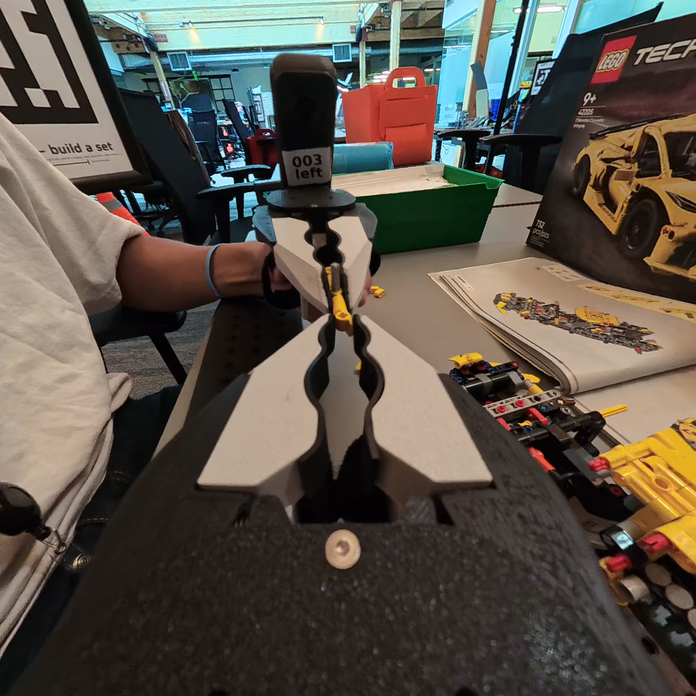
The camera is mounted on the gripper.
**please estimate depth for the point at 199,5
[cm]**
~447.1 cm.

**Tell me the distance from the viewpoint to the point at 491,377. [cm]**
~24.1 cm.

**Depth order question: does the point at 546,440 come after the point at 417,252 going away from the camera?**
No.

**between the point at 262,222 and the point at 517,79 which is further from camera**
The point at 517,79.

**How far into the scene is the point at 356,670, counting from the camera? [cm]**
~3.8 cm.

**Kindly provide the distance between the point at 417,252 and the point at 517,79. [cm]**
~643.9 cm.

